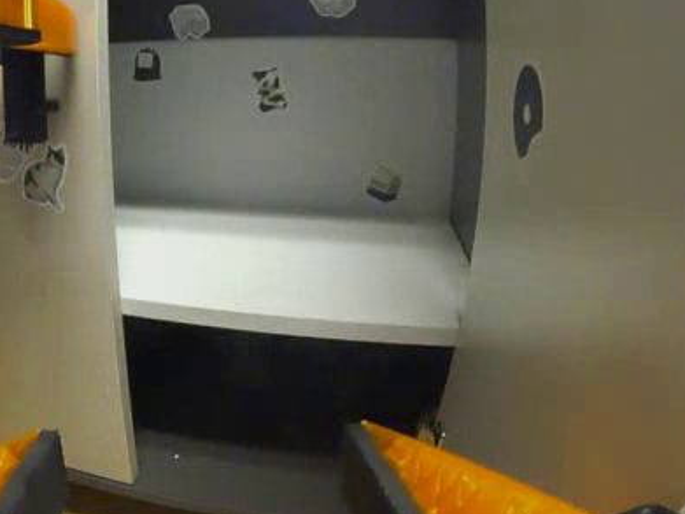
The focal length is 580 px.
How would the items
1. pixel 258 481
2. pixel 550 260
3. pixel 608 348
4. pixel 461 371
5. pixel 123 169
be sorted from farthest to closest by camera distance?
1. pixel 123 169
2. pixel 258 481
3. pixel 461 371
4. pixel 550 260
5. pixel 608 348

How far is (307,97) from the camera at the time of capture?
563 mm

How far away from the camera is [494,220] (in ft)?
0.955

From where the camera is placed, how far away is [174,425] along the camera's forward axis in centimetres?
53.3

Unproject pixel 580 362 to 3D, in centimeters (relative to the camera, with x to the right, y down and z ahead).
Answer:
(7.6, 3.8, 16.4)

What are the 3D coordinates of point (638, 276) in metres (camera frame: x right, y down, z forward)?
(0.077, 0.008, 0.130)

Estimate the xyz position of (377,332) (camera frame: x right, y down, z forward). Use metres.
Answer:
(0.024, 0.056, 0.365)

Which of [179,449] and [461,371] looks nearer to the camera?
[461,371]

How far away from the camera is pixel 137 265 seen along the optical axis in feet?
1.415

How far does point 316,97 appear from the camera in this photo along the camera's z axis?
562mm

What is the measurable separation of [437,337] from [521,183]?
0.154 meters

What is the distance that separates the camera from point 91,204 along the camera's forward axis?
299mm

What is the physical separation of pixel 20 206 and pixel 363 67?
379 mm

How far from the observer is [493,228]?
0.969ft

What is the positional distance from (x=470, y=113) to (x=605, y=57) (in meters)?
0.346

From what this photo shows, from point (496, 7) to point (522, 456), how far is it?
0.792 feet

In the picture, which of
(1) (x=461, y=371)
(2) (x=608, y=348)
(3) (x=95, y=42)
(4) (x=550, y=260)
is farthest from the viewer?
(1) (x=461, y=371)

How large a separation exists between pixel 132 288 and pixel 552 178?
1.002 feet

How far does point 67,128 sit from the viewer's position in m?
0.283

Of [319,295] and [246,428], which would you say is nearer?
[319,295]

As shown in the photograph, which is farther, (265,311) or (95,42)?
(265,311)

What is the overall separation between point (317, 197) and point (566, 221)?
1.429ft

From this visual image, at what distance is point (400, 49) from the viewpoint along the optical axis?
536mm
